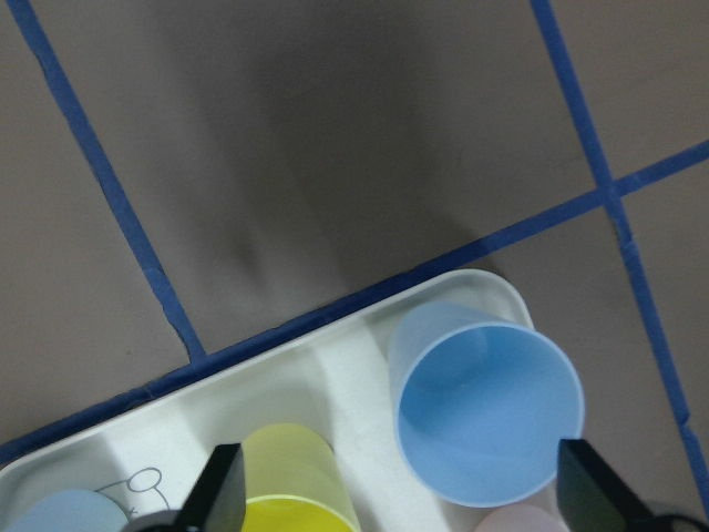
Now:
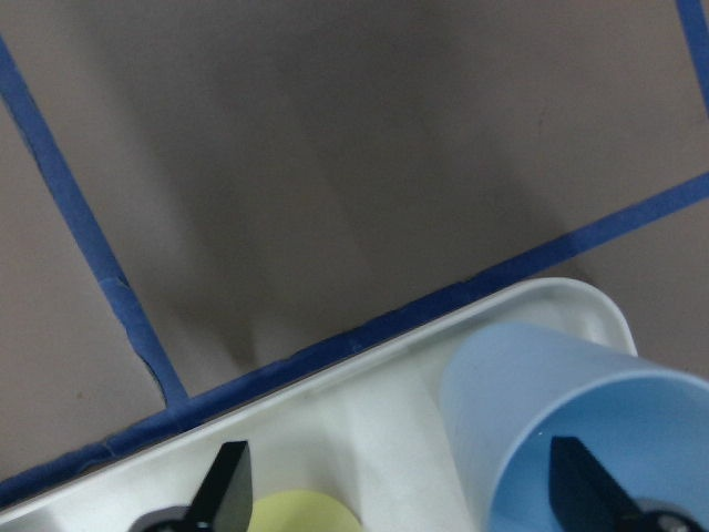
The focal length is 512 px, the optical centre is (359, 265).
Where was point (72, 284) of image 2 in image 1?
[124, 272]
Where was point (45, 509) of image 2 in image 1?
[101, 435]
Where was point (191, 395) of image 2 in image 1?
[208, 353]
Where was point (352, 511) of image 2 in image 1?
[326, 440]
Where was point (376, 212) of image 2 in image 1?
[341, 221]
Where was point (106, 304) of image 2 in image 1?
[149, 286]
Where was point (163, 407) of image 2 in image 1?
[188, 361]
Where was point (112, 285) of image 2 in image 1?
[153, 273]
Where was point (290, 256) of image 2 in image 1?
[280, 253]
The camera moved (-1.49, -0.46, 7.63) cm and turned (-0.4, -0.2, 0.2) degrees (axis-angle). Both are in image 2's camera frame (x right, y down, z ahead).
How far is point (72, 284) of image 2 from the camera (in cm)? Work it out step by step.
In image 1: (124, 272)
Lens distortion: small
With the camera's turn undone = (124, 272) rotated by (0.4, 0.2, -0.2) degrees = (126, 269)
Shift in x = 126 - 72 = 54 px
Pixels from centre = 126 - 359 = -233 px
Depth = (focal length × move right - pixels from centre × move ahead) / shift = (512 × (-1.49) - (-233) × 7.63) / 54 = (-762.88 - (-1777.79)) / 54 = 1014.91 / 54 = 18.8 cm
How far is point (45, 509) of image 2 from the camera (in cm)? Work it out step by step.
In image 1: (101, 435)
Lens distortion: small
With the camera's turn undone = (101, 435) rotated by (0.4, 0.2, -0.2) degrees = (104, 432)
Shift in y = 432 - 509 = -77 px
Pixels from centre = 432 - 265 = 167 px
Depth = (focal length × move down - pixels from centre × move ahead) / shift = (512 × (-0.46) - 167 × 7.63) / (-77) = (-235.52 - 1274.21) / (-77) = -1509.73 / (-77) = 19.6 cm
